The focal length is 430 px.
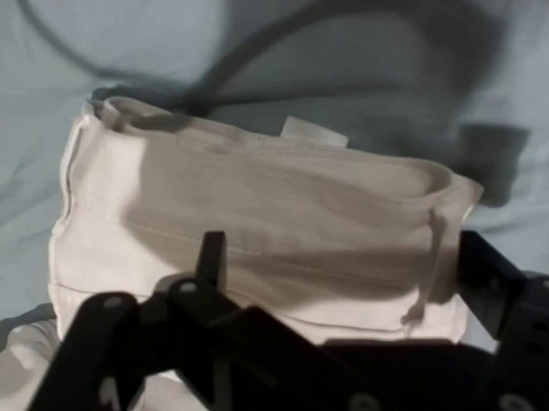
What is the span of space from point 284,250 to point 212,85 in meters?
0.080

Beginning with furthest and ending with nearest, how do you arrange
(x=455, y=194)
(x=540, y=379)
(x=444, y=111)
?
(x=444, y=111)
(x=455, y=194)
(x=540, y=379)

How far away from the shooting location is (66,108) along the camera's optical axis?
0.200 meters

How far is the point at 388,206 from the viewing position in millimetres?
152

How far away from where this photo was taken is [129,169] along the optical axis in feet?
0.552

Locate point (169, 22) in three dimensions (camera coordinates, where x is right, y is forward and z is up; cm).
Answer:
(-4.4, 17.7, 7.6)

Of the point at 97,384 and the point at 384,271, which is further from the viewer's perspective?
the point at 384,271

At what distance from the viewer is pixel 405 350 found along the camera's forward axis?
0.096m

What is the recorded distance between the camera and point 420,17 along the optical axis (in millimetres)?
161

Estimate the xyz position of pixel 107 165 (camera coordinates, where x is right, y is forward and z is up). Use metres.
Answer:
(-0.067, 0.170, 0.016)

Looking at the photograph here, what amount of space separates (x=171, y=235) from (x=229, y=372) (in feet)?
0.271

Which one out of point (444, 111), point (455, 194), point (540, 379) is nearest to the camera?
point (540, 379)

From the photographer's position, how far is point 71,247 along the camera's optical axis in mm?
185

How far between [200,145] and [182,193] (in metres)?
0.021

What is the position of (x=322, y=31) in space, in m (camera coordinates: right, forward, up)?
(0.019, 0.169, 0.069)

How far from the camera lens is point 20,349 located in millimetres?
250

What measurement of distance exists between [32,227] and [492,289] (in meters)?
0.227

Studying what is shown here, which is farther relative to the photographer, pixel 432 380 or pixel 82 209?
pixel 82 209

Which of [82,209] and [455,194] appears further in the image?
[82,209]

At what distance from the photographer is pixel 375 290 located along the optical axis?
0.154 meters

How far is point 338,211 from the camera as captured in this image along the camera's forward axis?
15.6 centimetres

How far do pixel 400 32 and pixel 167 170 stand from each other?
104 millimetres

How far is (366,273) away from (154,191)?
8.7 cm
